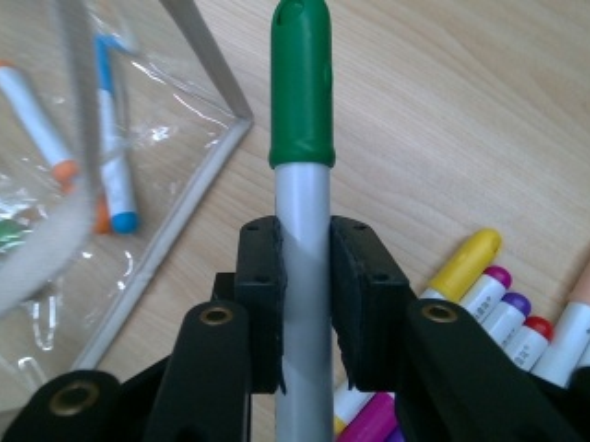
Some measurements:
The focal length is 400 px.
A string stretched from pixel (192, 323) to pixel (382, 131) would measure 20.4 centimetres.
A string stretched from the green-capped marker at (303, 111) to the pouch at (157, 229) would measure 15.1 centimetres.
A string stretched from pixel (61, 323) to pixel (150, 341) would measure 5.3 centimetres.
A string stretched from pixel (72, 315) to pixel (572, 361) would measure 26.5 centimetres.
